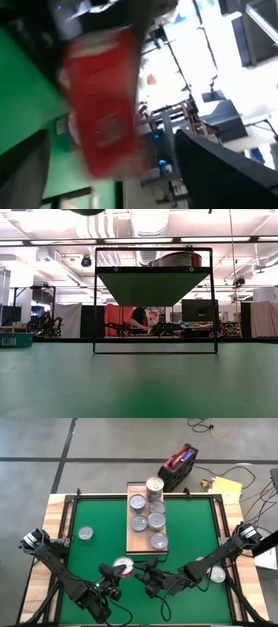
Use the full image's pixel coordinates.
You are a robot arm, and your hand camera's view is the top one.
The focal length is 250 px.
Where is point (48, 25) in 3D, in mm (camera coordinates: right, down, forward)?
(-49, -42, 129)

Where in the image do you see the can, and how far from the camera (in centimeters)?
(100, 112), 11.0 centimeters

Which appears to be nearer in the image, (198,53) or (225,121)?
(225,121)

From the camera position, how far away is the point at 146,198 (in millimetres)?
3567

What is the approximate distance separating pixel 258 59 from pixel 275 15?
0.831 meters

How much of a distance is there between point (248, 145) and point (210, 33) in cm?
212.3

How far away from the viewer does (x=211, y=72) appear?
505.6 centimetres

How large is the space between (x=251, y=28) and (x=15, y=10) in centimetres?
544.2

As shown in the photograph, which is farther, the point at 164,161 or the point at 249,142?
the point at 249,142

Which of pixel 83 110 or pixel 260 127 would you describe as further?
pixel 260 127

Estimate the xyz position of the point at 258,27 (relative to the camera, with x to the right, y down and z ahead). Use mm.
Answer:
(2136, -1394, 4976)

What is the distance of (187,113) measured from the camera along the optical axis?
415.9 cm

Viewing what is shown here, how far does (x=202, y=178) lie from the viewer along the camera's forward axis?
0.092 metres

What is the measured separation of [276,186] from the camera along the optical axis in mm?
69

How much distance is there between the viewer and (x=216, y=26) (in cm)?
494.6

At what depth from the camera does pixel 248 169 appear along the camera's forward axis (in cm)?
7.7

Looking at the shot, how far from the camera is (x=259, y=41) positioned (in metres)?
5.015

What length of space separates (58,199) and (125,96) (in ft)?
0.499
